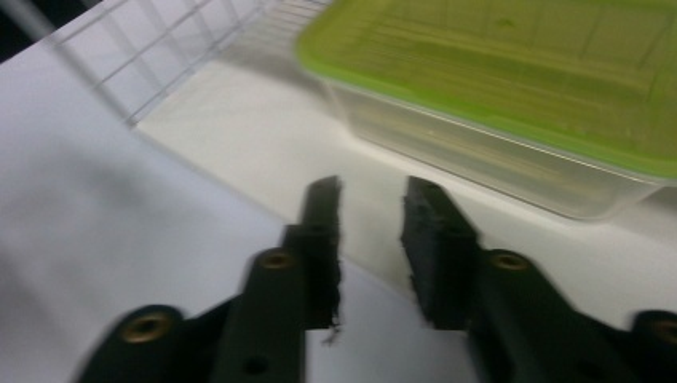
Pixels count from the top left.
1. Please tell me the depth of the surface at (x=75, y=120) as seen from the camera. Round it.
I'd say 0.26 meters.
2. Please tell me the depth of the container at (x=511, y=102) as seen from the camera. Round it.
I'd say 0.17 meters.
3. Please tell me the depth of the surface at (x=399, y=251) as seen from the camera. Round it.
I'd say 0.14 meters.
